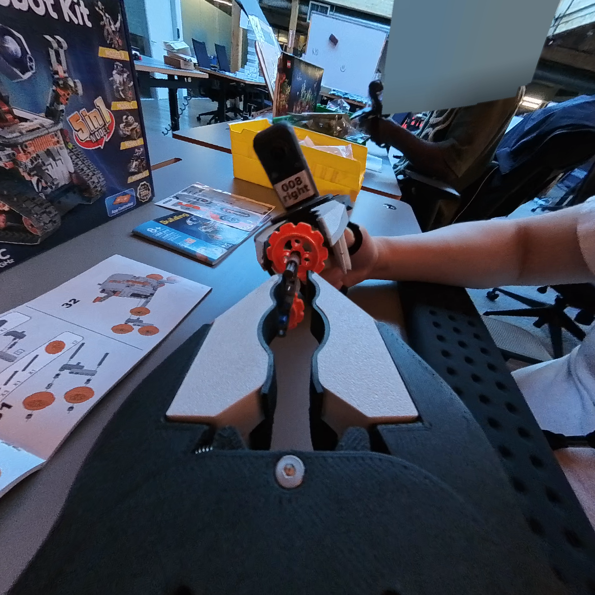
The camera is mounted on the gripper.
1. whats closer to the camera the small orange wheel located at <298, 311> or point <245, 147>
Looks like the small orange wheel located at <298, 311>.
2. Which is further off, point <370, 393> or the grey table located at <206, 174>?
It's the grey table located at <206, 174>.
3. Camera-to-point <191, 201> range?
Estimated at 437 mm.
